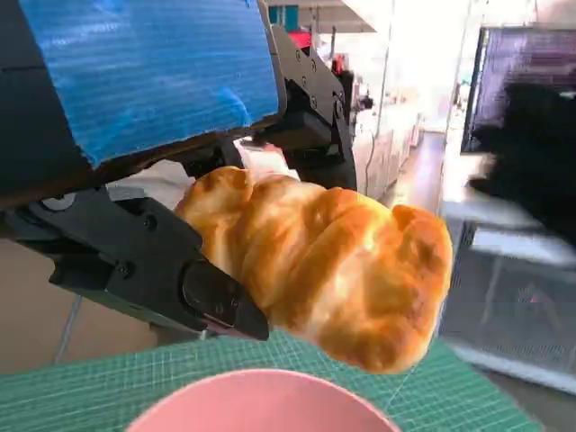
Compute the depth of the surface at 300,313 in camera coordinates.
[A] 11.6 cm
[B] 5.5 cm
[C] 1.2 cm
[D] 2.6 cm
A
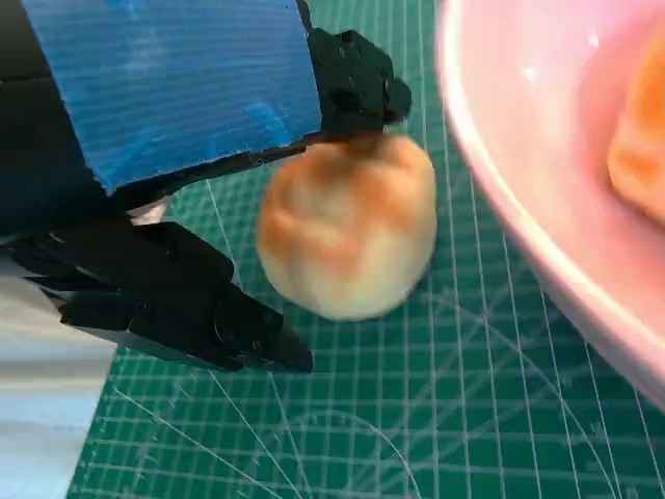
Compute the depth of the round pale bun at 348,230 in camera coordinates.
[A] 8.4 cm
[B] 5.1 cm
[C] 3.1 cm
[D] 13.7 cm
D
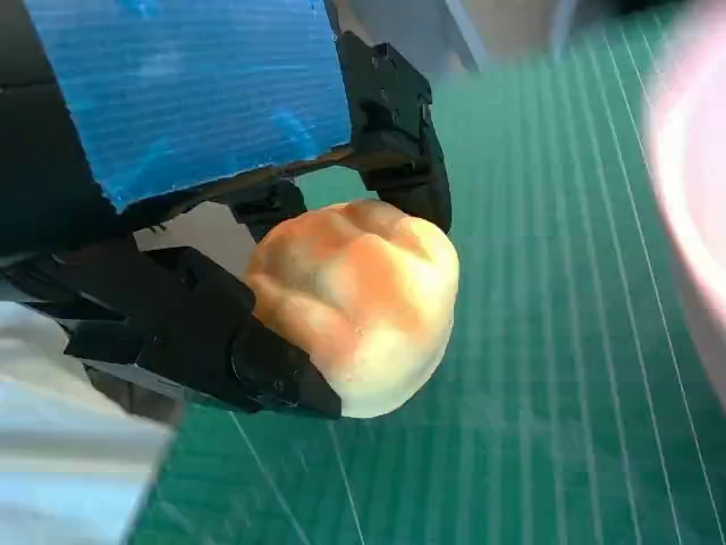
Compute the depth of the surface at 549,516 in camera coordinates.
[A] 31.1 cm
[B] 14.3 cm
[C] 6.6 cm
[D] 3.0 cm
B
